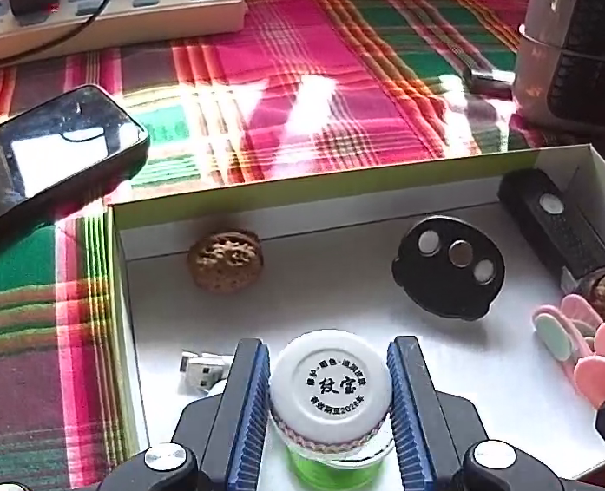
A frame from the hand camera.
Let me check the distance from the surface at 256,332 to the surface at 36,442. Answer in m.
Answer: 0.096 metres
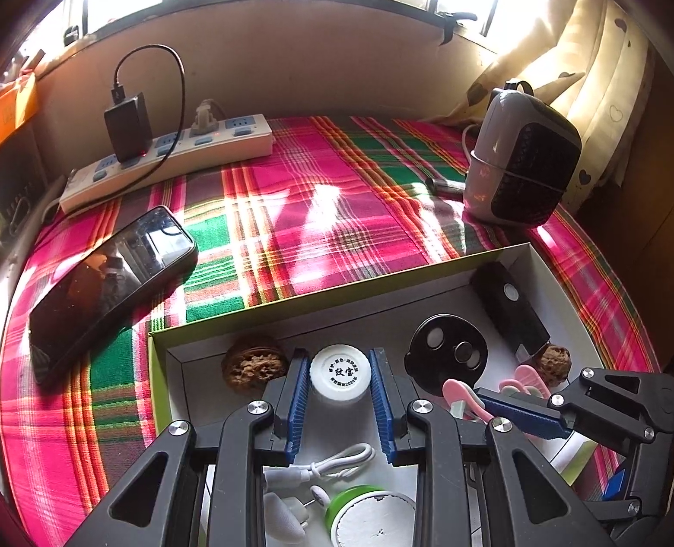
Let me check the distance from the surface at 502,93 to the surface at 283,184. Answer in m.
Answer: 0.207 metres
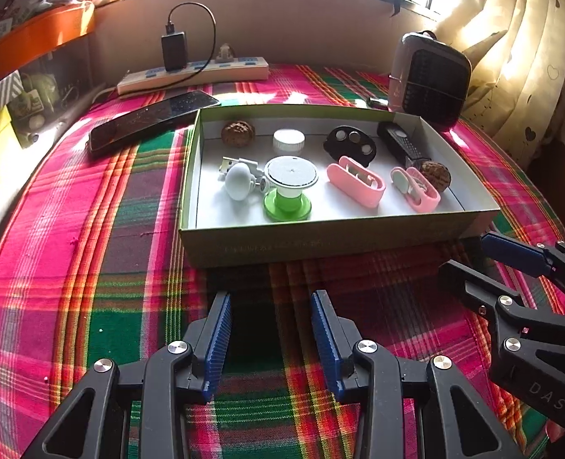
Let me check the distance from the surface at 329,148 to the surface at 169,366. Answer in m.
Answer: 0.204 metres
